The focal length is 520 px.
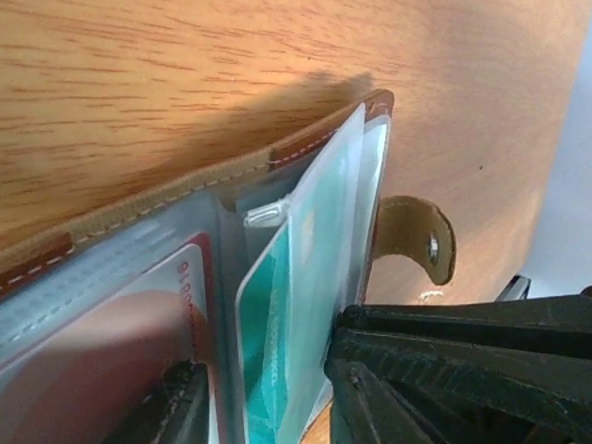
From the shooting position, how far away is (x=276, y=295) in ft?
0.352

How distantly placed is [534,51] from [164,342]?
12.72 inches

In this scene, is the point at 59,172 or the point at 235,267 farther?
the point at 235,267

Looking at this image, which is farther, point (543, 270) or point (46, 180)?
point (543, 270)

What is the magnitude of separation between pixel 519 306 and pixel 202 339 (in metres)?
0.105

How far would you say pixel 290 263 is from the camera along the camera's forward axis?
0.109m

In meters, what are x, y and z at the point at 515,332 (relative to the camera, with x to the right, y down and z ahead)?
(0.062, 0.031, 0.152)

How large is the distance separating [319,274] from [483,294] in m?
0.315

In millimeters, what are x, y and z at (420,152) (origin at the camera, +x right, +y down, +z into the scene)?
(47, -26, 200)

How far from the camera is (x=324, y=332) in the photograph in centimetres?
14.2

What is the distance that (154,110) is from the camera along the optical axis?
0.084 metres

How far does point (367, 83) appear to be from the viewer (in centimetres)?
14.8

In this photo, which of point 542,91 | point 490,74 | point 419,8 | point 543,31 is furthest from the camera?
point 542,91

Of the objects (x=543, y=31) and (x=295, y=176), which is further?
(x=543, y=31)

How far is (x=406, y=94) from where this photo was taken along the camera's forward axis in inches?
6.83

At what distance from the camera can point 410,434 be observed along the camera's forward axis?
6.8 centimetres

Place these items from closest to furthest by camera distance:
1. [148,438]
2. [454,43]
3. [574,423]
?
[148,438] → [574,423] → [454,43]

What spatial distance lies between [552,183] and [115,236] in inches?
24.30

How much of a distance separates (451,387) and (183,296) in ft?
0.264

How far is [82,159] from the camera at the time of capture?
0.246ft

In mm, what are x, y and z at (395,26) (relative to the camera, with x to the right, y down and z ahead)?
(29, -58, 153)

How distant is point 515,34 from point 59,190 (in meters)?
0.271

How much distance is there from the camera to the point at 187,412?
0.073m
